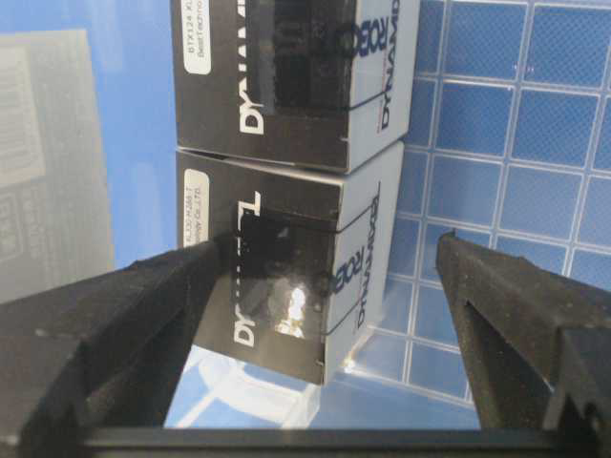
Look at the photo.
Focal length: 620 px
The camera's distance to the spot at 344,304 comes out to 6.5 inches.
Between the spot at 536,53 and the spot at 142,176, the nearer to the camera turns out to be the spot at 536,53.
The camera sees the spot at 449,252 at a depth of 5.4 inches.
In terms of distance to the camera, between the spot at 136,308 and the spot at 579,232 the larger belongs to the spot at 579,232.
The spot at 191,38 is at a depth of 5.6 inches.
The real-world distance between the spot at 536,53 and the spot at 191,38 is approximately 3.5 inches.
